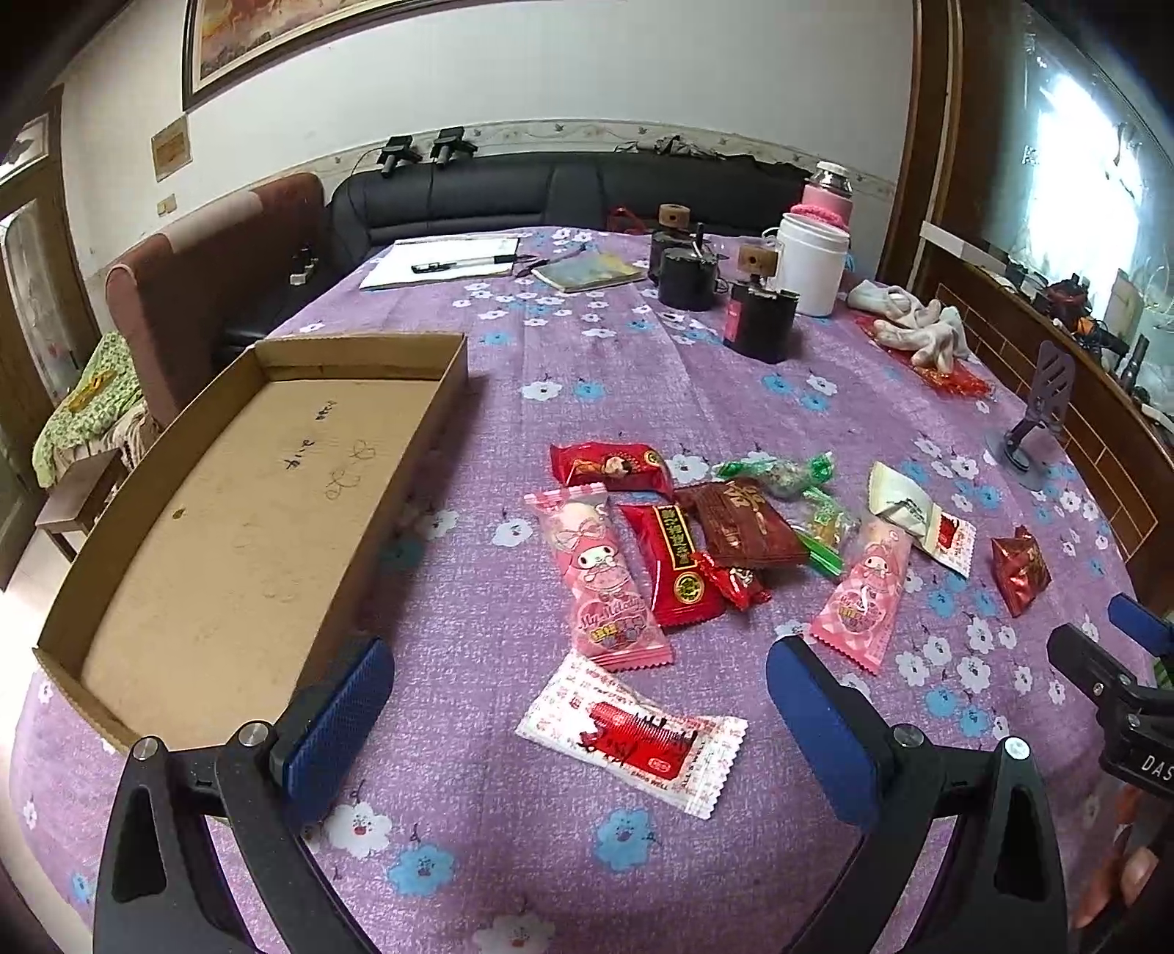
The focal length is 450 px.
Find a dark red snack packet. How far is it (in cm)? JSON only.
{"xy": [682, 597], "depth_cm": 18.3}
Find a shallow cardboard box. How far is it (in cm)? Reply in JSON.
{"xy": [218, 581], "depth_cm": 17.9}
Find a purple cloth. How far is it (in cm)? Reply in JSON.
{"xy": [462, 836], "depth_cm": 12.1}
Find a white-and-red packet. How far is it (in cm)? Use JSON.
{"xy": [588, 717], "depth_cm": 14.4}
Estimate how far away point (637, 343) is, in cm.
34.4
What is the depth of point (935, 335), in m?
0.354
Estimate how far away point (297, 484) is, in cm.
22.9
